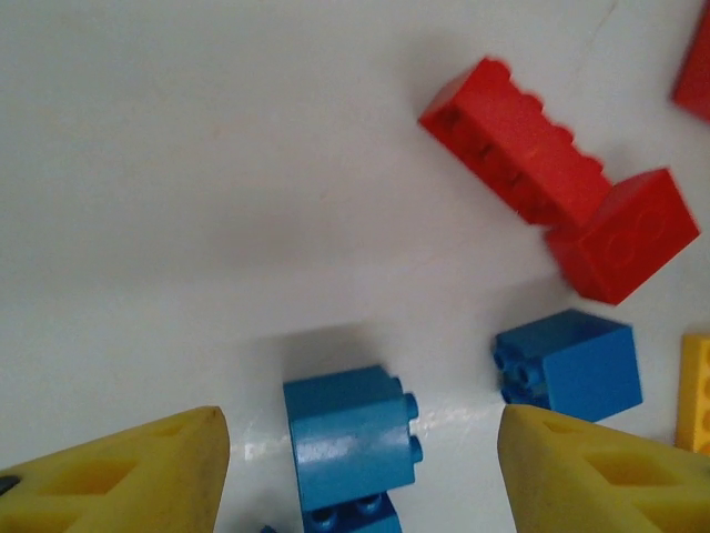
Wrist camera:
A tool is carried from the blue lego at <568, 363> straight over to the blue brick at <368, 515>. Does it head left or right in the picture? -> Left.
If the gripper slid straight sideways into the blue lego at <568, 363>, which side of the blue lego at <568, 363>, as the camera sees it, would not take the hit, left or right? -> Right.
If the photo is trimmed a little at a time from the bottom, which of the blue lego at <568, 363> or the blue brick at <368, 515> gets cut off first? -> The blue brick.
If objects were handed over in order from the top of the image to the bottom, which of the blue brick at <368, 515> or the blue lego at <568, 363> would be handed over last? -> The blue brick.
